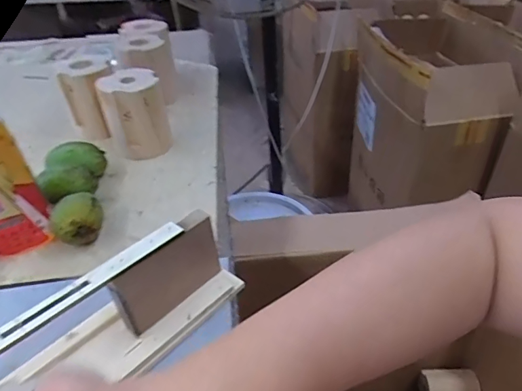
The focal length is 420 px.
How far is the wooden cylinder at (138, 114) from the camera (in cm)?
59.0
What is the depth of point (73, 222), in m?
0.431
